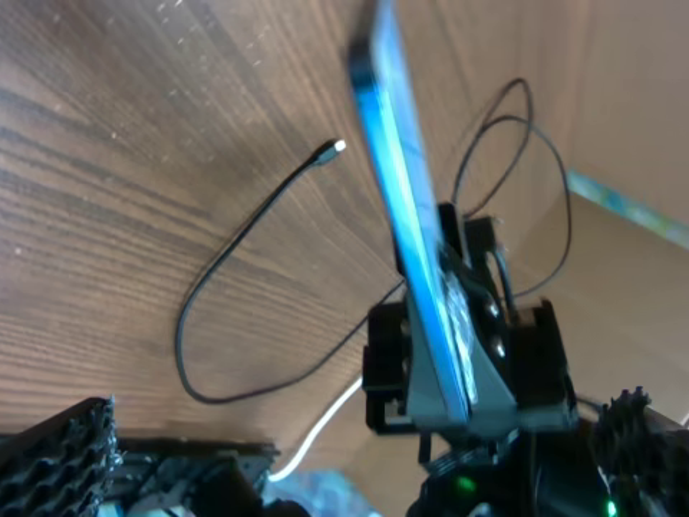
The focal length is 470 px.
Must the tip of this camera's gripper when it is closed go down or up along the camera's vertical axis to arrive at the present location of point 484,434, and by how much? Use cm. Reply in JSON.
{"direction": "down", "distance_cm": 4.7}

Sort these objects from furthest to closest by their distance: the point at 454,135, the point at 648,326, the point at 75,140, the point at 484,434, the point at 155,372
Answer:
1. the point at 648,326
2. the point at 454,135
3. the point at 155,372
4. the point at 75,140
5. the point at 484,434

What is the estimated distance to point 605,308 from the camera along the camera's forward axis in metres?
0.96

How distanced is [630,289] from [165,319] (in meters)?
0.94

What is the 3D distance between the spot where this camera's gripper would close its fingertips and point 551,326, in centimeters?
17.5

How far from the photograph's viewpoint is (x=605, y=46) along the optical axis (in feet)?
2.22

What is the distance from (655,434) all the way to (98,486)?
3.96 inches

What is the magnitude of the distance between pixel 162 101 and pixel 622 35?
0.66 meters

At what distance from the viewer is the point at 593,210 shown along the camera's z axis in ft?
3.40

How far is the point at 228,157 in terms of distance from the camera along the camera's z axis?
1.076 ft

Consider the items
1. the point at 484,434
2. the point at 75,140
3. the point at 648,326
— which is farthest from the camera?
the point at 648,326

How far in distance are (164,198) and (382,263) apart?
0.34m

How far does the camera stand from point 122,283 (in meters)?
0.32

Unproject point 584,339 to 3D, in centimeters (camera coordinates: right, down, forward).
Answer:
(49.2, 16.6, 94.6)

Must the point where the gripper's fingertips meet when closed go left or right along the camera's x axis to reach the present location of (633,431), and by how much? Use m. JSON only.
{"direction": "right", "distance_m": 0.050}

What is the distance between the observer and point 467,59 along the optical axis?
479mm

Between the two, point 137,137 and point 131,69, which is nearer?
point 131,69

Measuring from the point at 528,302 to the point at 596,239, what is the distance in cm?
20.3

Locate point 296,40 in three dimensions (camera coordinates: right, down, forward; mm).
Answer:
(-33, -147, 315)

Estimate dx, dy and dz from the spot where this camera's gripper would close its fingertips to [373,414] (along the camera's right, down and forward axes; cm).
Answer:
(1.6, 4.7, 14.7)

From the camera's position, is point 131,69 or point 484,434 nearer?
point 484,434

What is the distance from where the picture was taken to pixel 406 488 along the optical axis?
38.03 inches

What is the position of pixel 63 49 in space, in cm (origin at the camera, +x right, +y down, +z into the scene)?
(-13.4, -10.0, 22.2)

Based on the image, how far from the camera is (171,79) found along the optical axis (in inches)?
10.53

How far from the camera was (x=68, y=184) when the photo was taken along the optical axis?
0.26m

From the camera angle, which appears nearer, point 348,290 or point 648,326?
point 348,290

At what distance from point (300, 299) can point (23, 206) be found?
0.954 feet
